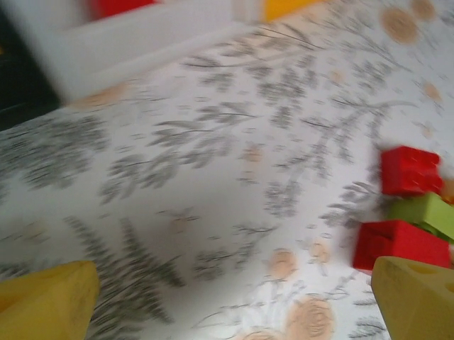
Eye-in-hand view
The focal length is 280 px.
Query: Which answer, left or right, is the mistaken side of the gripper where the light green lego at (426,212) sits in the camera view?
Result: left
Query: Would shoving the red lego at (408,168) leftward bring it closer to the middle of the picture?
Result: yes
